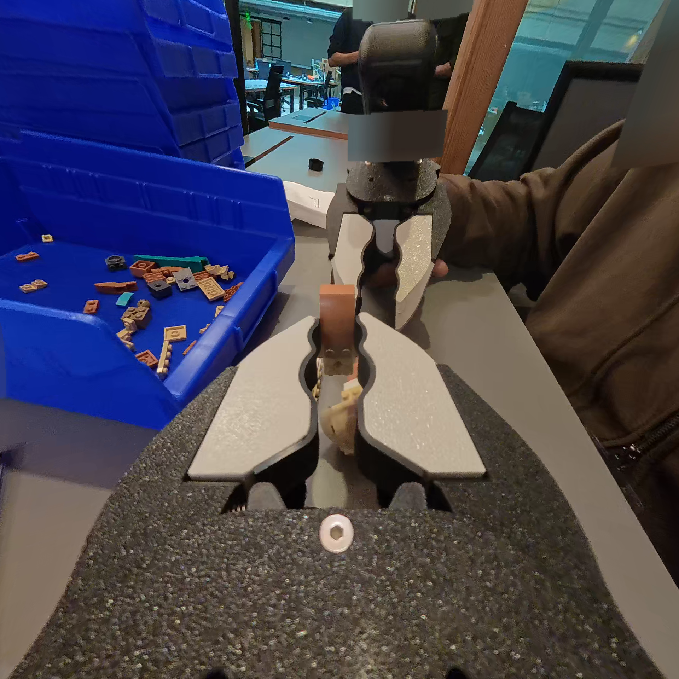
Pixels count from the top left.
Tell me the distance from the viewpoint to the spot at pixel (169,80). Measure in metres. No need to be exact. About 0.27m from the camera.
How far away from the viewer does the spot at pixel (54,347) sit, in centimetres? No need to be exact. Around 12cm.
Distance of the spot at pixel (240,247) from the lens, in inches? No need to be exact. I'd say 12in.
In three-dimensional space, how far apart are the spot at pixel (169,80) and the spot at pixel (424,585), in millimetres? About 396mm.
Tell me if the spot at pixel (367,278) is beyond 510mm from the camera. No
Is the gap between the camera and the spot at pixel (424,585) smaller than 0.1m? Yes
